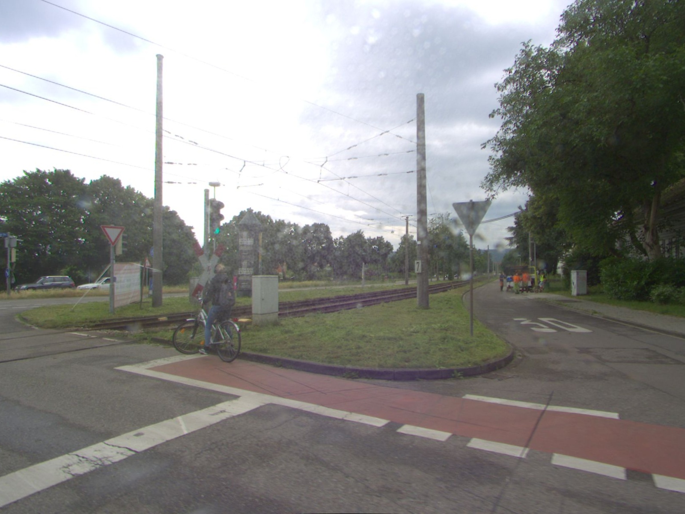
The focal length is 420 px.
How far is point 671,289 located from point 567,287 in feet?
50.3

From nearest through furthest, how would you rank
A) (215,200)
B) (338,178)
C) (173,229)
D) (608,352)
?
1. (608,352)
2. (338,178)
3. (215,200)
4. (173,229)

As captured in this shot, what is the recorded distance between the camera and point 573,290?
2709 cm

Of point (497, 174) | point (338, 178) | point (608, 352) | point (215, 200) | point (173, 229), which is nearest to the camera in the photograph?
point (608, 352)

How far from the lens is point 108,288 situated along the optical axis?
112ft

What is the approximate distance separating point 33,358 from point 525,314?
16039 mm

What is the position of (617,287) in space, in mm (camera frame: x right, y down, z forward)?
(13608, 1450, 20653)

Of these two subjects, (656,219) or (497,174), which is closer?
(656,219)

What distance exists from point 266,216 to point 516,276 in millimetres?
54179

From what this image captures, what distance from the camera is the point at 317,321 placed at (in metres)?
12.8

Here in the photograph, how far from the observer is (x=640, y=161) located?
1972cm

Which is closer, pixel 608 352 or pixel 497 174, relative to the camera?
pixel 608 352

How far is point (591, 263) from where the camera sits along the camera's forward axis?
29378mm

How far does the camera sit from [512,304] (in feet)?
77.5

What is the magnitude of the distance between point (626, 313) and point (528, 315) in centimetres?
351

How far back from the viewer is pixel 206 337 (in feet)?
25.1

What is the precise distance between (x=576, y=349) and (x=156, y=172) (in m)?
17.4

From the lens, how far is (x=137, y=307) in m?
18.2

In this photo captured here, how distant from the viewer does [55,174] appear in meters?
50.1

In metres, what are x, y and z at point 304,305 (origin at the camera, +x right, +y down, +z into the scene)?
(-2.02, 2.46, 22.30)

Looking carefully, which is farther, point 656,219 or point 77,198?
point 77,198

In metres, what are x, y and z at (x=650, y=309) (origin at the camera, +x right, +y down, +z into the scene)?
(12.03, 1.95, 16.30)

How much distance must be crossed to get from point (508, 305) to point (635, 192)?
7.74 meters
